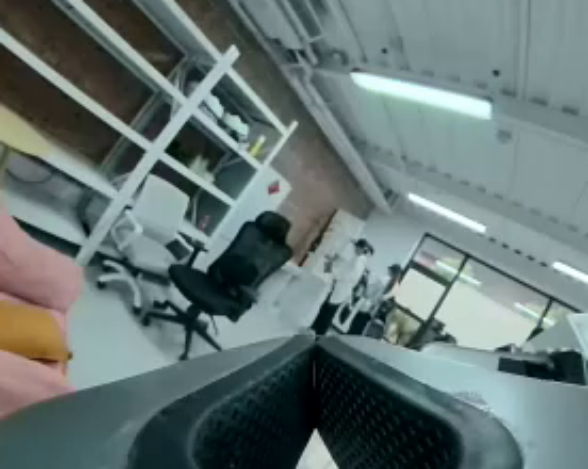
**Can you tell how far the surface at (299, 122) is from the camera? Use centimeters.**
approximately 384.2 cm

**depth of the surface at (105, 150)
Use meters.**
approximately 2.480 m

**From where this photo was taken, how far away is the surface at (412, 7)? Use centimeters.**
approximately 184.3 cm

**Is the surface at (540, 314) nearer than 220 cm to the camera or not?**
no

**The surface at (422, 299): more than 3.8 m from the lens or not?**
yes

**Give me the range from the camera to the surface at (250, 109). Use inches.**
approximately 114.1 in

